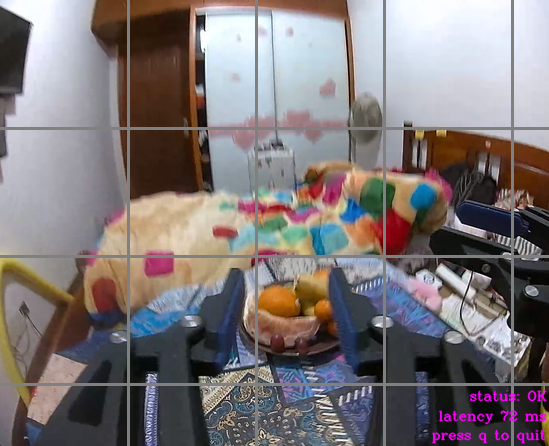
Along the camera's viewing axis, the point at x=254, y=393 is 25.9 cm out.
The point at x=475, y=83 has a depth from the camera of 87.9 cm.
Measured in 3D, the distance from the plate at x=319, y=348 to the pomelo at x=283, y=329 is 5.7 cm.
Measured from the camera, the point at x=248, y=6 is 156.6 cm away.
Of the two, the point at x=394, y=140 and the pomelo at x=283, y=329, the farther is the point at x=394, y=140.
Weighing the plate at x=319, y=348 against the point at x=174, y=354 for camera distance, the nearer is the point at x=174, y=354.
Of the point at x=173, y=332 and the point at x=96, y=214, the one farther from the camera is the point at x=96, y=214.
